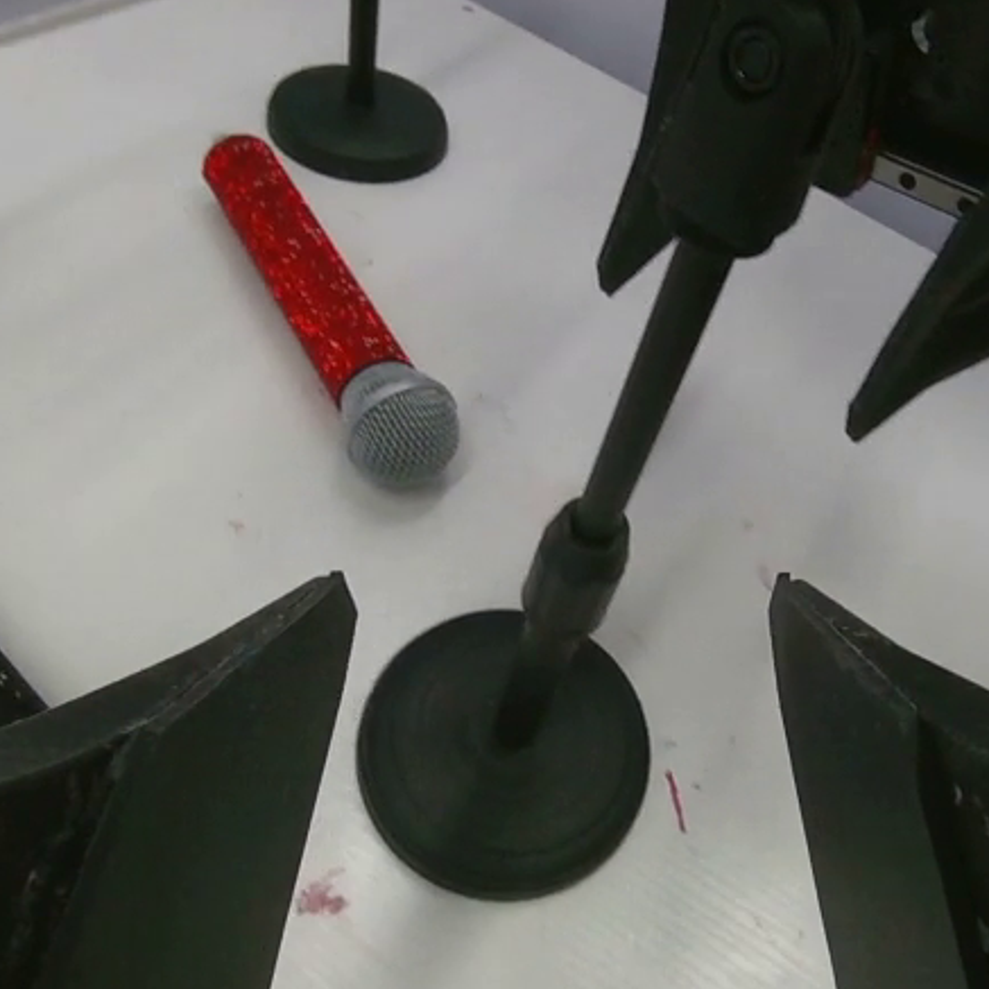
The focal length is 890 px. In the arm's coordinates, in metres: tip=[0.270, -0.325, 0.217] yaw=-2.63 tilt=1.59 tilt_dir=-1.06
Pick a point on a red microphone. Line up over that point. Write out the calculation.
Red microphone: at (401, 419)
Where the gripper would land: (449, 926)
Error right in the image ≈ -0.043 m
Error up in the image ≈ 0.177 m
Image right, in the arm's axes = (cos(yaw), sin(yaw)) = (cos(-2.63), sin(-2.63)) = (-0.872, -0.490)
Image up, in the arm's axes = (-sin(yaw), cos(yaw)) = (0.490, -0.872)
Move = error right · image right + error up · image up = -0.043 · (-0.872, -0.490) + 0.177 · (0.490, -0.872) = (0.124, -0.133) m
Target = tip + move = (0.270, -0.325) + (0.124, -0.133) = (0.394, -0.458) m
Length of the move = √(0.124² + (-0.133)²) = 0.182 m
Lined up already (within 0.02 m)? 0.182 ≥ 0.02, so no
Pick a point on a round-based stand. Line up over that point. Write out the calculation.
Round-based stand: at (496, 822)
Where the gripper would land: (449, 926)
Error right in the image ≈ 0.013 m
Error up in the image ≈ 0.031 m
Image right, in the arm's axes = (cos(yaw), sin(yaw)) = (cos(-2.63), sin(-2.63)) = (-0.872, -0.490)
Image up, in the arm's axes = (-sin(yaw), cos(yaw)) = (0.490, -0.872)
Move = error right · image right + error up · image up = 0.013 · (-0.872, -0.490) + 0.031 · (0.490, -0.872) = (0.004, -0.033) m
Target = tip + move = (0.270, -0.325) + (0.004, -0.033) = (0.274, -0.358) m
Length of the move = √(0.004² + (-0.033)²) = 0.033 m
Lined up already (within 0.02 m)? 0.033 ≥ 0.02, so no
